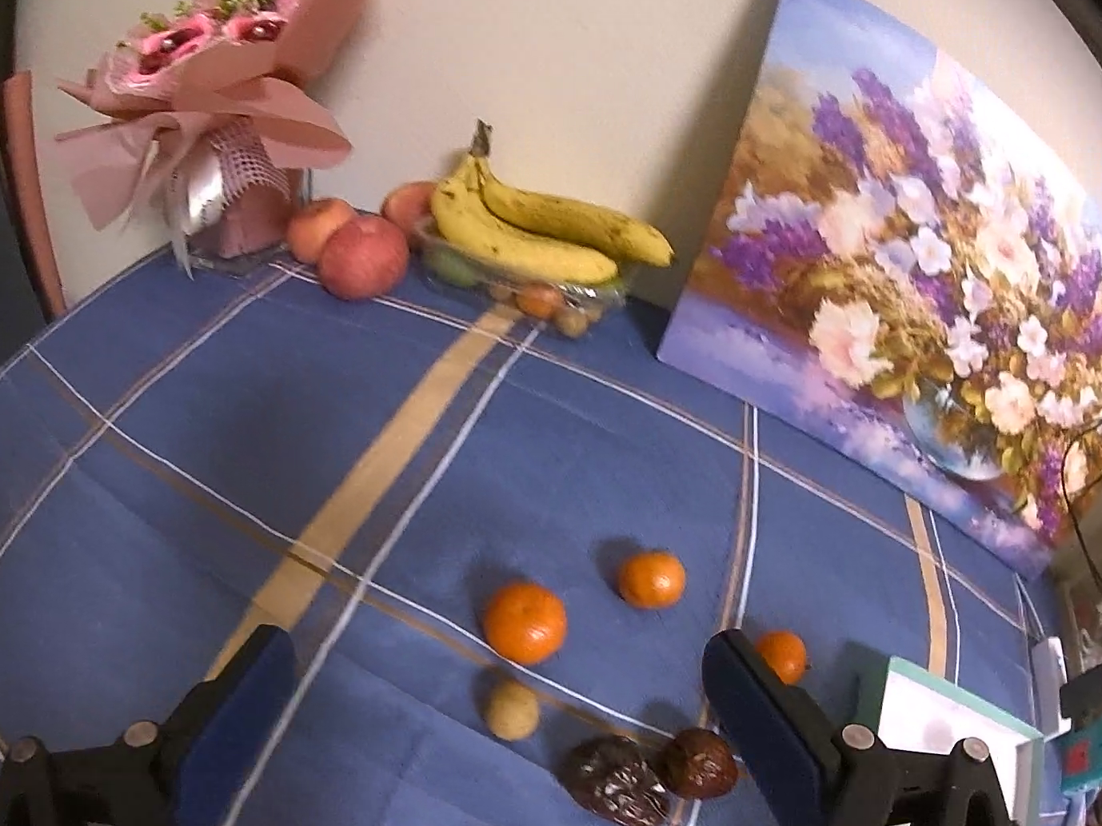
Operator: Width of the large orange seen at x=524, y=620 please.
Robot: Close to 38 mm.
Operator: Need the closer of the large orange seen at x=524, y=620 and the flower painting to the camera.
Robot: The closer one is the large orange.
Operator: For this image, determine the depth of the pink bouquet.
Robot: About 249 mm from the camera.
